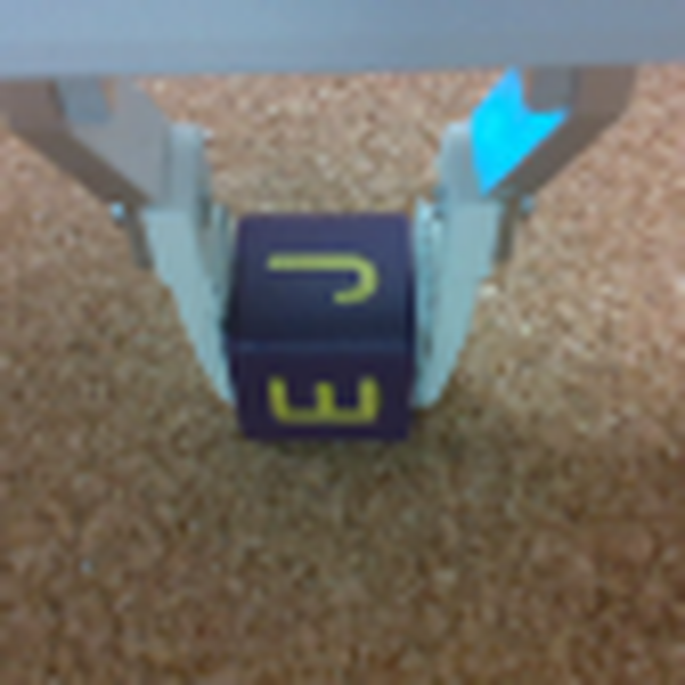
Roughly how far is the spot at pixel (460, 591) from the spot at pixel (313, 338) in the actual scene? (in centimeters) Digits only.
5.7
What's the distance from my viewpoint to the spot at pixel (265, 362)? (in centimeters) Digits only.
17.3
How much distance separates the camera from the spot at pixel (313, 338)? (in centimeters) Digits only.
16.9
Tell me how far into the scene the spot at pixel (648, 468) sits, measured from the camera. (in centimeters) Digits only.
17.8
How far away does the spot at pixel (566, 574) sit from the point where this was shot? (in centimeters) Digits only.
16.8
